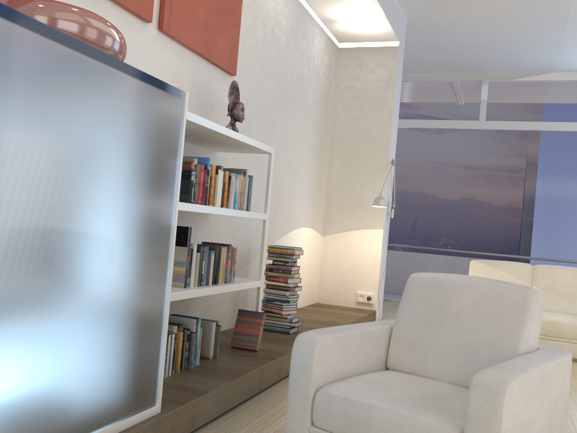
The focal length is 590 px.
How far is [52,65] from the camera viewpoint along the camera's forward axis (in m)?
1.82

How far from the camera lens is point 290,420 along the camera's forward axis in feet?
8.07

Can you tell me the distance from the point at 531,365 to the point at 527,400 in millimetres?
154

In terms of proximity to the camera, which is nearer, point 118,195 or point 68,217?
point 68,217

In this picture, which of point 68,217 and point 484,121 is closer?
point 68,217

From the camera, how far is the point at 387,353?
2838mm

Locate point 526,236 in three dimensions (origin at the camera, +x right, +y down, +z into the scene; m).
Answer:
(3.48, 0.29, 8.54)

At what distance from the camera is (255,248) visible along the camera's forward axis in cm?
508

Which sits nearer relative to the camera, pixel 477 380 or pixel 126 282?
pixel 477 380

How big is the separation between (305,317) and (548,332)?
2.29 m

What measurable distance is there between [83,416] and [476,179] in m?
13.8

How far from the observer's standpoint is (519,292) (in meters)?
2.56

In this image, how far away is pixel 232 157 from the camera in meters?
4.54

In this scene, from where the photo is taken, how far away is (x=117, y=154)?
2.15 m

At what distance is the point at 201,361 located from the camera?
3.55 m

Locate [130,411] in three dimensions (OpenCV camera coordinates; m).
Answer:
(-0.63, 0.78, 2.34)

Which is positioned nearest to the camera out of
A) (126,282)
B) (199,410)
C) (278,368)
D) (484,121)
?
(126,282)

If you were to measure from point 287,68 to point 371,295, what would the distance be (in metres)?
2.72

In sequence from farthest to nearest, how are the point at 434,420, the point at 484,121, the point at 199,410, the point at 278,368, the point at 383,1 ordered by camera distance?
the point at 484,121, the point at 383,1, the point at 278,368, the point at 199,410, the point at 434,420

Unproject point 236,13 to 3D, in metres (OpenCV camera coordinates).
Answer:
(-0.38, -1.49, 4.34)

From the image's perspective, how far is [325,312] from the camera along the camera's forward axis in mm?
6125

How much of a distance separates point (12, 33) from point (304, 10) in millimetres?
4474

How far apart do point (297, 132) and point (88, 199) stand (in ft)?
13.1
